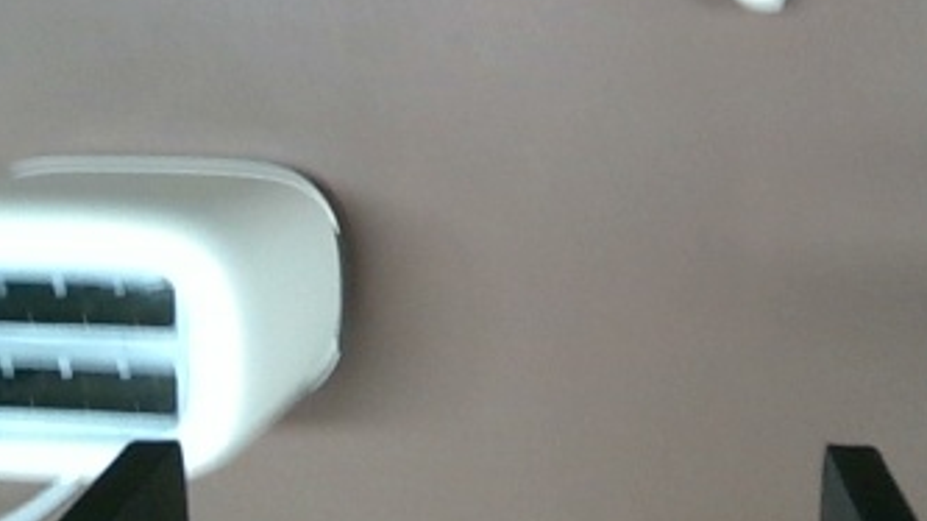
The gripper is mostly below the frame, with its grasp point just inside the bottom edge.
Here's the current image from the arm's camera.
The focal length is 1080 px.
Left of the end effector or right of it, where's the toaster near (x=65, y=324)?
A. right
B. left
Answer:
B.
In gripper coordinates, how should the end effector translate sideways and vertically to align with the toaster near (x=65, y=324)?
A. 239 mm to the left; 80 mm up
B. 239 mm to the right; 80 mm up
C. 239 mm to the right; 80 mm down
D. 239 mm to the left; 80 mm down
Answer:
D.
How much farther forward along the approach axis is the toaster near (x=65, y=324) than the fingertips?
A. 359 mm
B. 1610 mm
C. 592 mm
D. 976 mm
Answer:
A.
